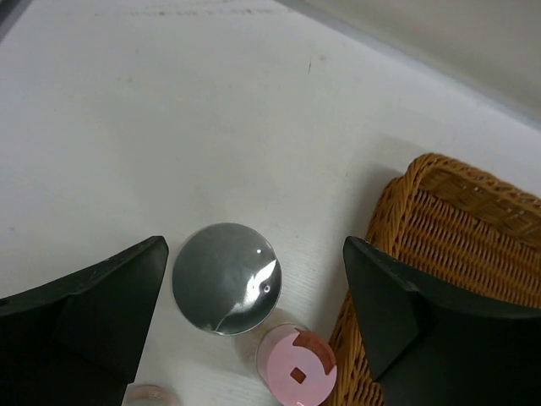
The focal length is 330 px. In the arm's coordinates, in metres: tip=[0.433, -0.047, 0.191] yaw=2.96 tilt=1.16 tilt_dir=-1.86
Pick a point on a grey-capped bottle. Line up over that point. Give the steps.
Grey-capped bottle: pixel (226, 277)
Where the gripper would land: (244, 252)
Error right in the picture ≈ -0.009 m
Error up in the picture ≈ -0.013 m
Picture right, in the arm's axes = (cos(yaw), sin(yaw)) = (cos(2.96), sin(2.96)) = (-0.984, 0.181)
Picture up, in the arm's axes = (-sin(yaw), cos(yaw)) = (-0.181, -0.984)
Move = error right × picture right + error up × picture up = -0.009 × (-0.984, 0.181) + (-0.013) × (-0.181, -0.984) = (0.011, 0.011) m
Goal = tip + move = (0.433, -0.047) + (0.011, 0.011) = (0.444, -0.036) m
Distance to move = √(0.011² + 0.011²) = 0.016 m
Lined up to begin with (within 0.02 m)? 0.016 < 0.02, so yes
